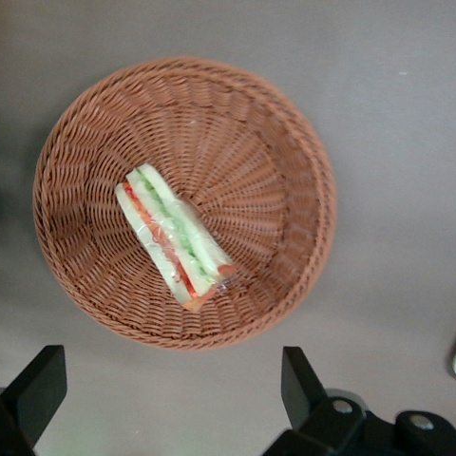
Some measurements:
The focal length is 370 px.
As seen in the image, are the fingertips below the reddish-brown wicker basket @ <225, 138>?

Yes.

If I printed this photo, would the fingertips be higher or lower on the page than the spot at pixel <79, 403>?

Higher.

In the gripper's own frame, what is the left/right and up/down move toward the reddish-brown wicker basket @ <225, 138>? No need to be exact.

0.04 metres to the right and 0.11 metres up.

